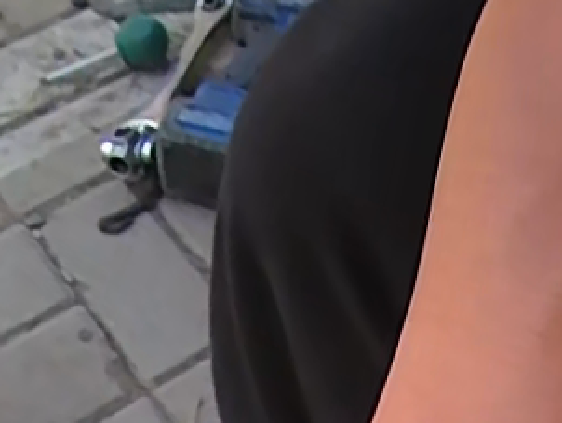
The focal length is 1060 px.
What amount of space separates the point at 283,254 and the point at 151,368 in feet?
1.510

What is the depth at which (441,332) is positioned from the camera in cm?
22.4

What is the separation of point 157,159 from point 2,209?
5.36 inches

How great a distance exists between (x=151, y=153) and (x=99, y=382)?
0.643 ft

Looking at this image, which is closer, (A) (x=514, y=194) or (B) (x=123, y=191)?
(A) (x=514, y=194)

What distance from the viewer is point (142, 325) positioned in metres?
0.810

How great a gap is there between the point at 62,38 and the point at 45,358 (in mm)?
328

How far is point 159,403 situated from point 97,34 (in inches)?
14.80

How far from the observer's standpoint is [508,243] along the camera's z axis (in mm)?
230

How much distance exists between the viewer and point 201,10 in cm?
97.9

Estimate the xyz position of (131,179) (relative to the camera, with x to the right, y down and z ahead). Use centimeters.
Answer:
(-12.4, -2.6, 87.9)

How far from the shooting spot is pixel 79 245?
2.808ft

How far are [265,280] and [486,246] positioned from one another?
0.153 meters

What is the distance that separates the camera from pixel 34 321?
2.640ft

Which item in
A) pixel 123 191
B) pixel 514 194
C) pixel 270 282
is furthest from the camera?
pixel 123 191

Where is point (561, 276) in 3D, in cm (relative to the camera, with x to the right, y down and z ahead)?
(5.8, 1.3, 21.7)

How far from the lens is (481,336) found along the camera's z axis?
0.218 m

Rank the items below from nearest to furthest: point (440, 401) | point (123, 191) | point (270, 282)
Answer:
point (440, 401), point (270, 282), point (123, 191)

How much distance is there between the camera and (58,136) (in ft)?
2.995

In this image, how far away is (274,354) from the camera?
399 millimetres

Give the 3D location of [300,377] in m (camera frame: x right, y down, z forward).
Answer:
(0.007, 0.062, 0.396)

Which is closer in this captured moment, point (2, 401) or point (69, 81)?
point (2, 401)

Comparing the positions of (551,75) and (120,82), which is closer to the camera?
(551,75)
